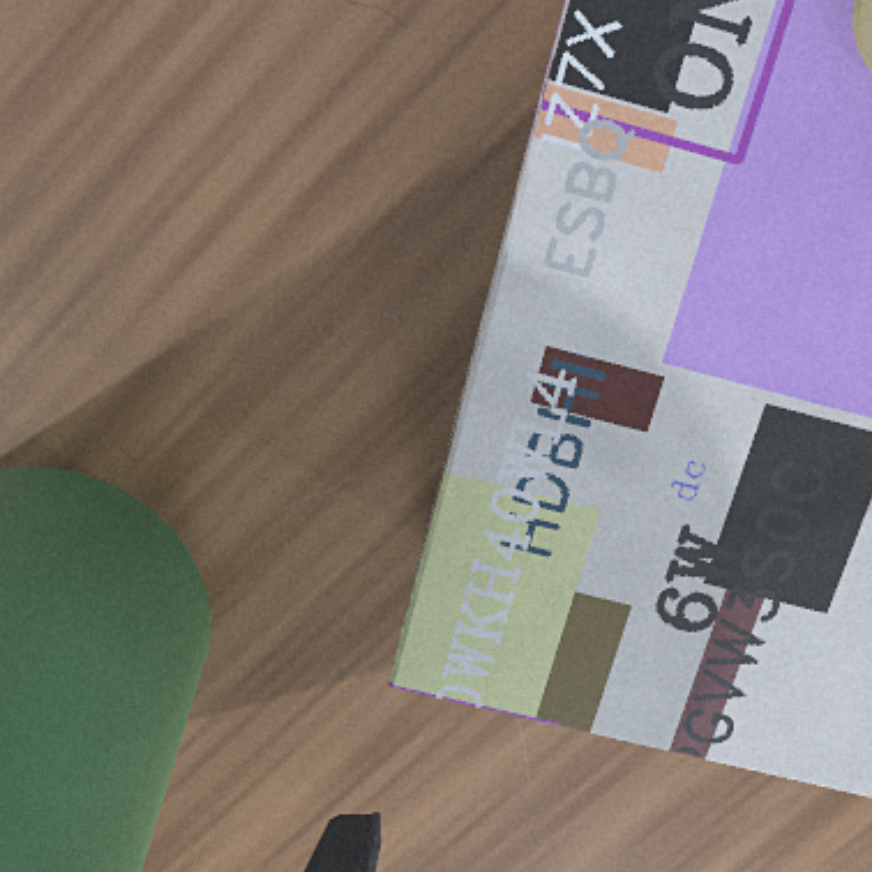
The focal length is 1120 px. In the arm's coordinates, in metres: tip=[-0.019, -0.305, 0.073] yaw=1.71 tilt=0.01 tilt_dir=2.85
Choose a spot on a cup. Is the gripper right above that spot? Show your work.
Cup: pixel (5, 704)
Going straight down, the gripper lands at: (684, 671)
Offset right in the image ≈ -0.092 m
Offset up in the image ≈ 0.009 m (measured parallel to the ground, though from here the point appears below the landing spot)
Image right, in the arm's axes = (cos(yaw), sin(yaw)) = (cos(1.71), sin(1.71)) = (-0.139, 0.990)
Image up, in the arm's axes = (-sin(yaw), cos(yaw)) = (-0.990, -0.139)
Move = offset right × image right + offset up × image up = -0.092 × (-0.139, 0.990) + 0.009 × (-0.990, -0.139) = (0.004, -0.092) m
Target = tip + move = (-0.019, -0.305) + (0.004, -0.092) = (-0.015, -0.397) m
Distance to move = √(0.004² + (-0.092)²) = 0.092 m
Lined up (within 0.02 m)? 0.092 ≥ 0.02, so no
